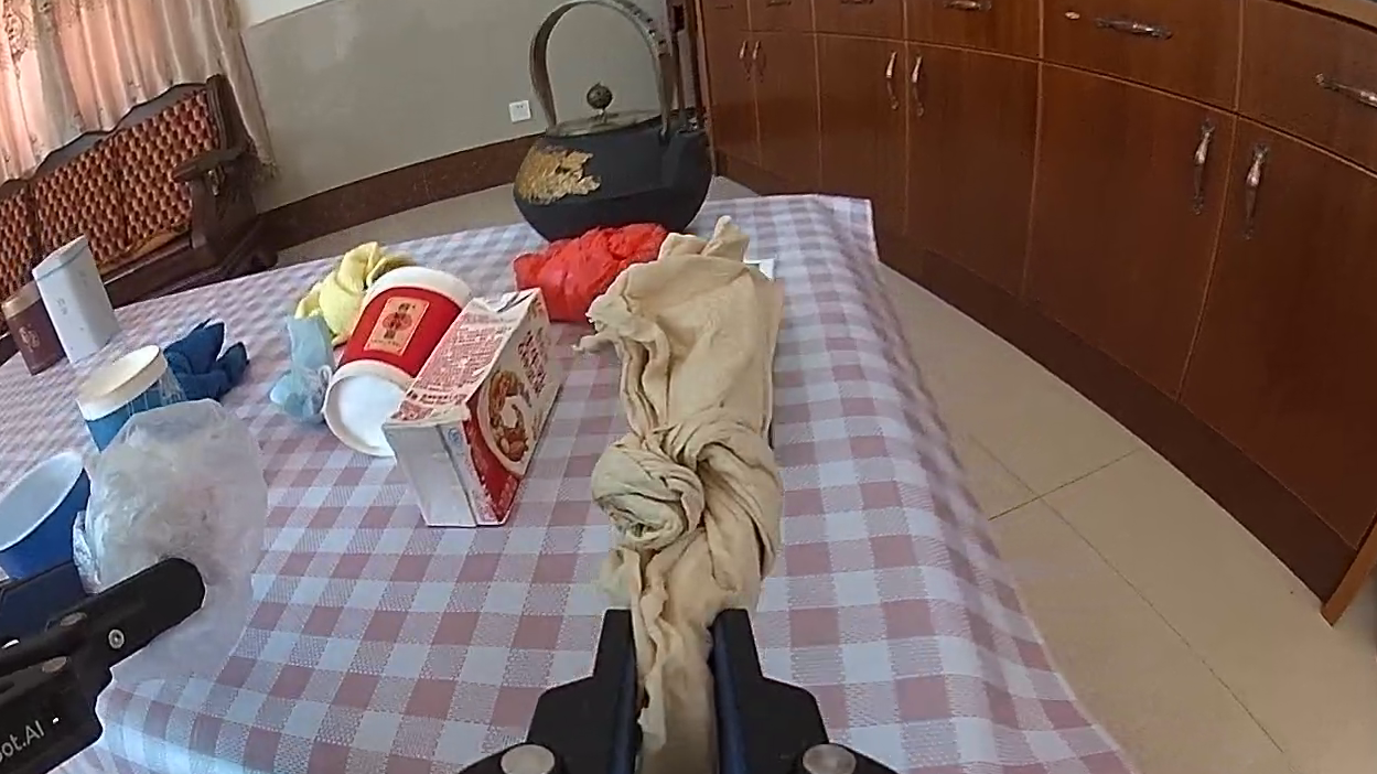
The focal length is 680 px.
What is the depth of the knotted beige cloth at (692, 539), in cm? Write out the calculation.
True span ≈ 3.6 cm
Opposite edges: (613, 539), (781, 540)
Span in pixels = √((781 − 613)² + (540 − 539)²) = 168 px
Distance from the camera = focal length × true span / span in pixels = 680 × 3.6 / 168 = 14.6 cm
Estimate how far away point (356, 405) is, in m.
0.284
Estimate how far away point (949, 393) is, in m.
1.082
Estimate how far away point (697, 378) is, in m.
0.154
